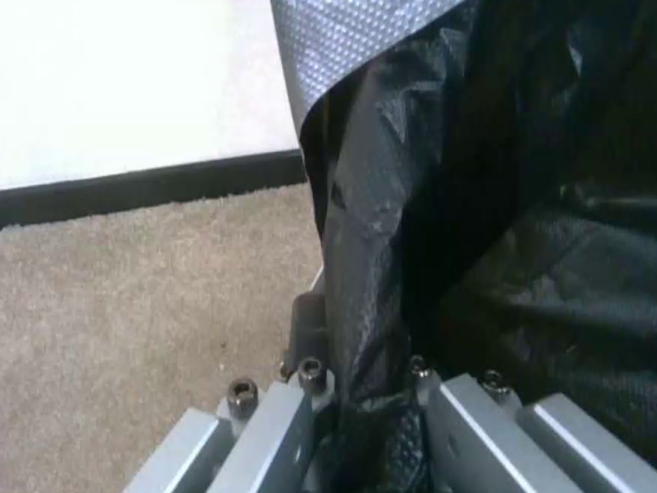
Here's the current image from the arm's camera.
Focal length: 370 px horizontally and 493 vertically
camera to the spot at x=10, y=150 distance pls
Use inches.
17.8 in.

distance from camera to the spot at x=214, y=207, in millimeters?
581 mm.

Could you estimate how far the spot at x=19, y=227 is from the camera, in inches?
20.7 in.

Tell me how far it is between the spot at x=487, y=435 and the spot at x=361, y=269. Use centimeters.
4.3 cm.

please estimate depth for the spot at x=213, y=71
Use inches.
18.3 in.

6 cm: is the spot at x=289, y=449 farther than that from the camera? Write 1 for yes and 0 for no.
1

